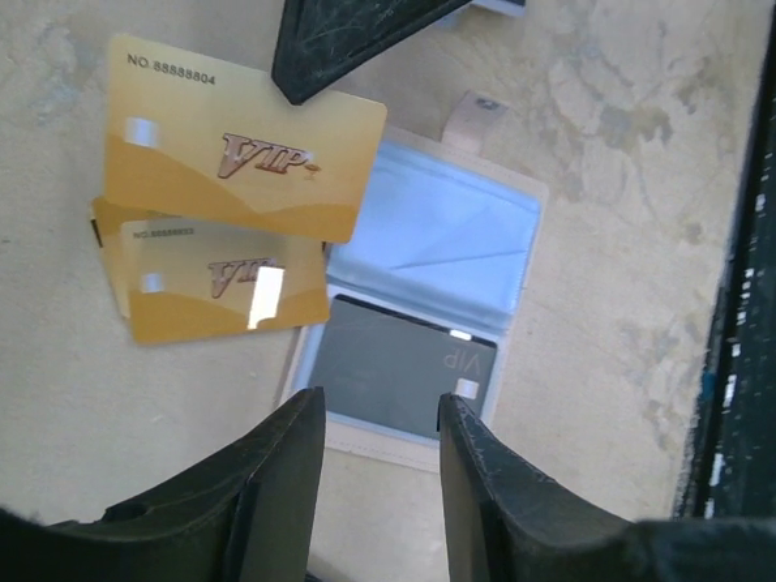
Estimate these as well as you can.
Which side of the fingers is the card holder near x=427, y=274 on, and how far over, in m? It comes to 0.017 metres to the right.
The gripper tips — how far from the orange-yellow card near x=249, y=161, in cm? 9.4 centimetres away.
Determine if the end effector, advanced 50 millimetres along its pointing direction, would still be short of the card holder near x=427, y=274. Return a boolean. true
